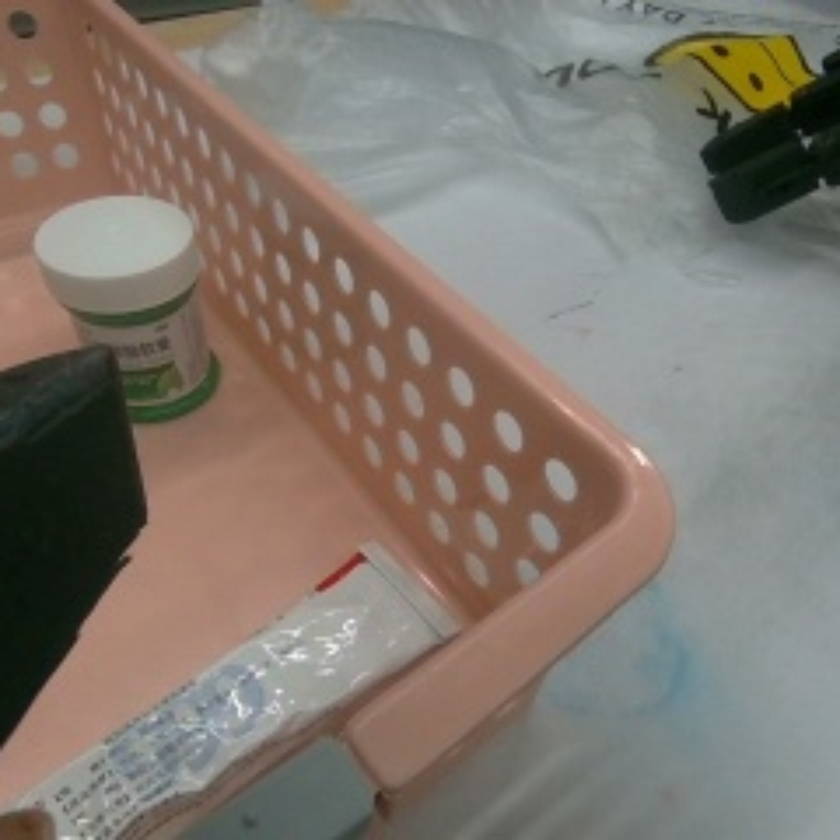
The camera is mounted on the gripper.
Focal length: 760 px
**What is the longest dimension of the white-lidded jar located at (117, 253)? No need to be exact. Write numbers in words.**
Sixty-five millimetres.

**The white-lidded jar located at (117, 253) less wide than 20 millimetres?**
No.

**Distance of the white-lidded jar located at (117, 253) from the lens? No need to be exact. Write numbers in words.**
One hundred ninety-eight millimetres.

